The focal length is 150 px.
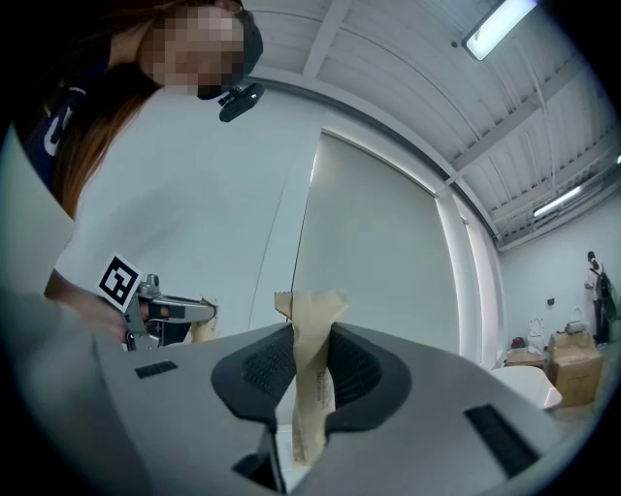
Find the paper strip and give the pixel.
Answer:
(313, 387)

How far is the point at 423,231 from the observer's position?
3.770 feet

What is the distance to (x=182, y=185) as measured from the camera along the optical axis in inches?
15.40

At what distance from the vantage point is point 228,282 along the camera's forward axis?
13.84 inches

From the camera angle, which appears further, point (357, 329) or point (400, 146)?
point (400, 146)

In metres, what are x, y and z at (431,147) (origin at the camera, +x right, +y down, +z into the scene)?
(1.306, -1.104, 1.149)

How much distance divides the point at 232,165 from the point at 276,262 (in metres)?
0.420

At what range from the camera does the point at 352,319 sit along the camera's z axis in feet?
2.102

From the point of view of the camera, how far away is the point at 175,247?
328mm

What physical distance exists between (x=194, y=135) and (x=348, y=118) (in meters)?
1.212

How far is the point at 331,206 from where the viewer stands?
829mm

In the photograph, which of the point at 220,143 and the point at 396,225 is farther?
the point at 396,225

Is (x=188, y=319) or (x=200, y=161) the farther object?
(x=200, y=161)

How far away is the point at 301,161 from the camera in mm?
599

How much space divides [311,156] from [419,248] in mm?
1058

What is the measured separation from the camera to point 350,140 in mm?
1165

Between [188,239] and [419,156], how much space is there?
2.228 meters

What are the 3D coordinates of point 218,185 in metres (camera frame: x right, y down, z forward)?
(-0.322, -0.218, 0.435)
